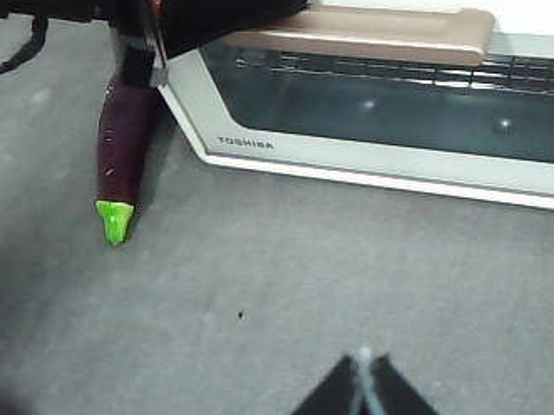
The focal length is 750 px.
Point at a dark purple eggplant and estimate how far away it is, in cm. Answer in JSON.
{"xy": [131, 107], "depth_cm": 56.9}
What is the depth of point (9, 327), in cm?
52.1
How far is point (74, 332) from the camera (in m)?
0.513
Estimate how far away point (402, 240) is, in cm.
51.8
